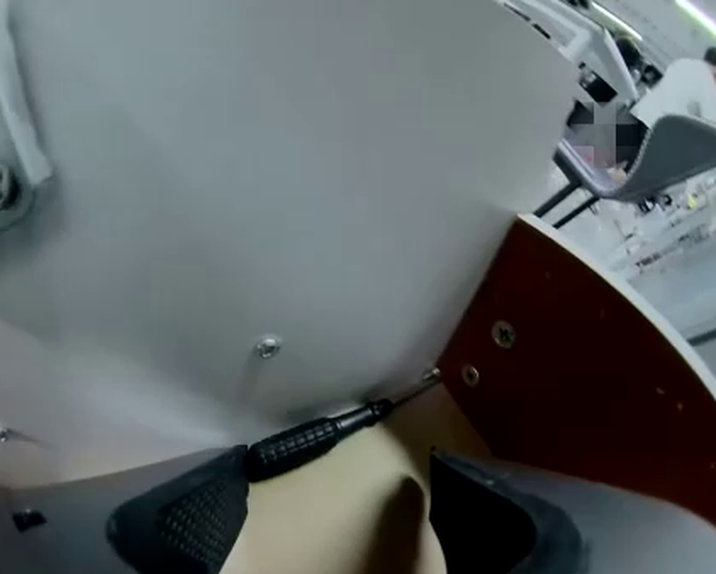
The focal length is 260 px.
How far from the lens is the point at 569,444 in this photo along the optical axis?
7.0 centimetres

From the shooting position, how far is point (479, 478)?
5.1 cm

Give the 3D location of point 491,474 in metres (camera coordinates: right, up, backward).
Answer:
(0.035, -0.046, -0.051)

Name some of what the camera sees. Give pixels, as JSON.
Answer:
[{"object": "white wall", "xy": [223, 191]}, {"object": "red-brown side panel", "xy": [615, 393]}, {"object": "screwdriver", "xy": [318, 437]}]

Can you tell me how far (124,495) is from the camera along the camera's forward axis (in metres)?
0.031

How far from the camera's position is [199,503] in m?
0.044

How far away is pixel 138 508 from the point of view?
1.17 inches

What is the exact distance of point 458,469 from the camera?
57 millimetres

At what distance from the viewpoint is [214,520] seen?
48mm

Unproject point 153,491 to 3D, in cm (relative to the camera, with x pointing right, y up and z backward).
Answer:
(-4.4, -4.3, -3.5)

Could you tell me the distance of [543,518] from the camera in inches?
1.22
